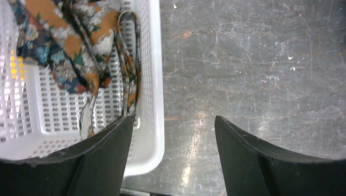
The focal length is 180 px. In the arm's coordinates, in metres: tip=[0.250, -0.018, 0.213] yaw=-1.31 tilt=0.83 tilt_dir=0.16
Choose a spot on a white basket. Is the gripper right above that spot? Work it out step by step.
White basket: at (157, 61)
Where the gripper would land: (162, 101)
Offset right in the picture ≈ -0.012 m
Offset up in the picture ≈ 0.064 m
Picture right, in the arm's axes = (cos(yaw), sin(yaw)) = (cos(-1.31), sin(-1.31)) = (0.258, -0.966)
Picture up, in the arm's axes = (-sin(yaw), cos(yaw)) = (0.966, 0.258)
Move = offset right * picture right + offset up * picture up = -0.012 * (0.258, -0.966) + 0.064 * (0.966, 0.258) = (0.059, 0.028) m
New position = tip + move = (0.250, -0.018) + (0.059, 0.028) = (0.309, 0.010) m
Distance to move = sqrt(0.059^2 + 0.028^2) = 0.065 m
Lined up (within 0.02 m)? 0.065 >= 0.02, so no
